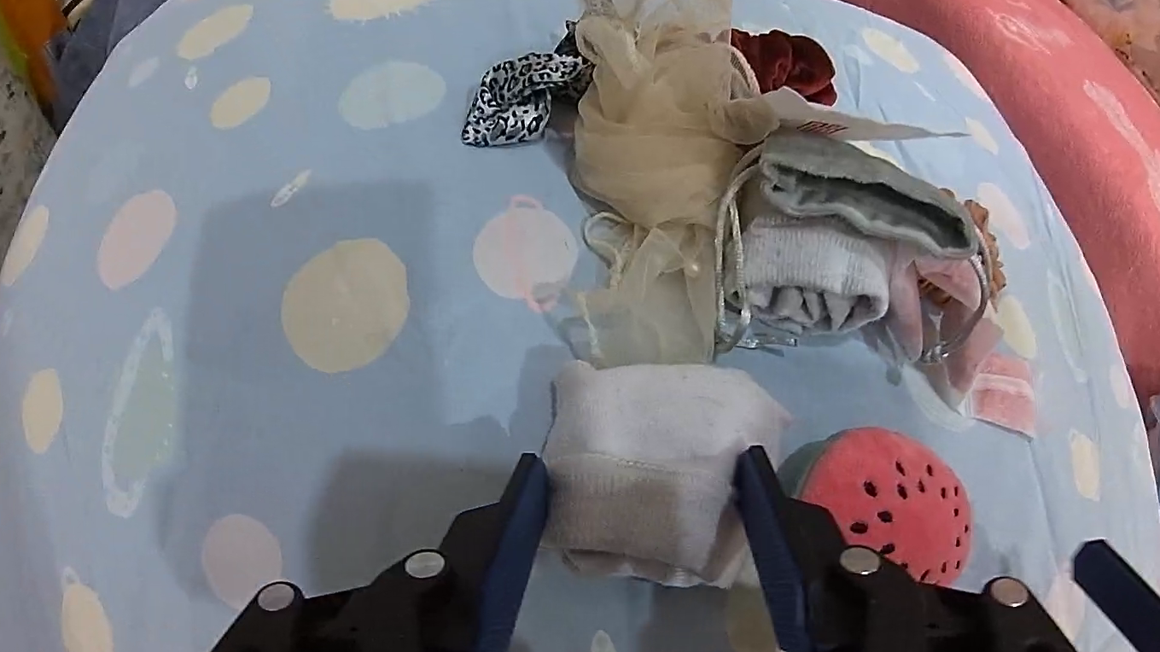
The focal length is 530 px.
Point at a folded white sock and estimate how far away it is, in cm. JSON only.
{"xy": [646, 464], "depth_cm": 11.9}
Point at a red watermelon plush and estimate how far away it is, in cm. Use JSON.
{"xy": [884, 510], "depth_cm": 12.6}
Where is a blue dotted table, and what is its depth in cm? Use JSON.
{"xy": [295, 217], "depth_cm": 15.9}
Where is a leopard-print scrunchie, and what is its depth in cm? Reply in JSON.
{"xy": [515, 101], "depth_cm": 18.2}
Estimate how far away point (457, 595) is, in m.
0.07
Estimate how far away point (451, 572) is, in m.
0.07
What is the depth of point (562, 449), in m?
0.12
